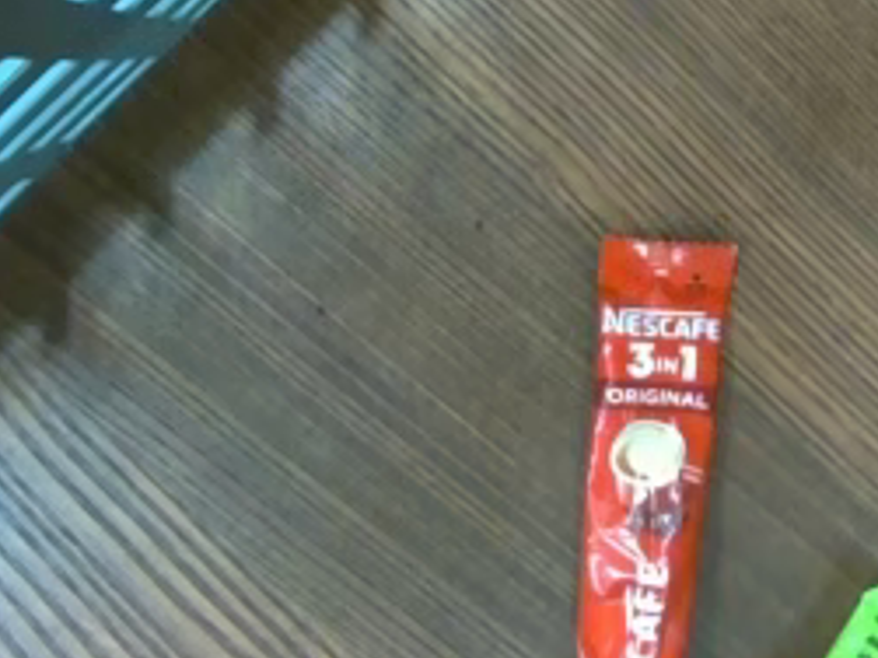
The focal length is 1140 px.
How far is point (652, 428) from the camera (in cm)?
28.2
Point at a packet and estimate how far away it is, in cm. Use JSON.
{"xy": [666, 278], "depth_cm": 28.6}
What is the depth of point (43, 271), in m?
0.286
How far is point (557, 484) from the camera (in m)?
0.292
